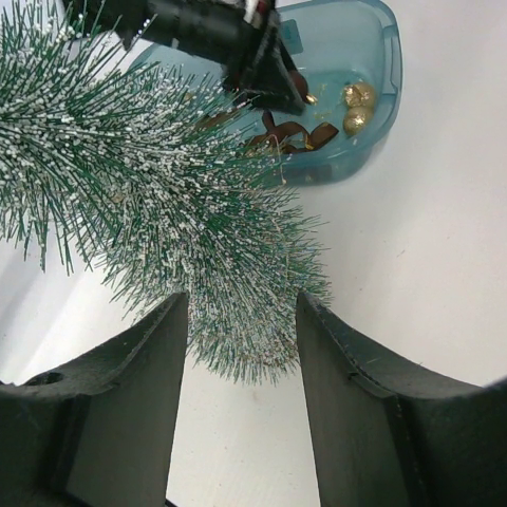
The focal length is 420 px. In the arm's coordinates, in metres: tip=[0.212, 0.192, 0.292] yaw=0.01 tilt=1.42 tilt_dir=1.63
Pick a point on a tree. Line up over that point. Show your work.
Tree: pixel (87, 153)
Spot straight below the gripper: (355, 418)
Error right in the picture ≈ -0.027 m
Error up in the picture ≈ 0.029 m
Picture right, in the arm's axes = (cos(yaw), sin(yaw)) = (cos(0.01), sin(0.01)) = (1.000, 0.010)
Picture up, in the arm's axes = (-sin(yaw), cos(yaw)) = (-0.010, 1.000)
Move = error right × picture right + error up × picture up = -0.027 × (1.000, 0.010) + 0.029 × (-0.010, 1.000) = (-0.027, 0.029) m
New position = tip + move = (0.212, 0.192) + (-0.027, 0.029) = (0.185, 0.221) m
Distance to move = √((-0.027)² + 0.029²) = 0.040 m
Lined up to begin with (within 0.02 m)? 0.040 ≥ 0.02, so no
